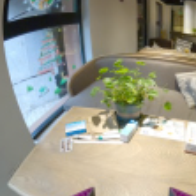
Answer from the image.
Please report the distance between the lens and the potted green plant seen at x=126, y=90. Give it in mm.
approximately 683 millimetres
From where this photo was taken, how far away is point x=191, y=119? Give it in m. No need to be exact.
approximately 1.08 metres
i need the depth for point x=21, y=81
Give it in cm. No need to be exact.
approximately 128 centimetres
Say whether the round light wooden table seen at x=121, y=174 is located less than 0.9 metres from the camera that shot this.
yes
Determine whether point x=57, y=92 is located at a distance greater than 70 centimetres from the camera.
yes
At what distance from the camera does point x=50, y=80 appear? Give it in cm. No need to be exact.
approximately 162 centimetres
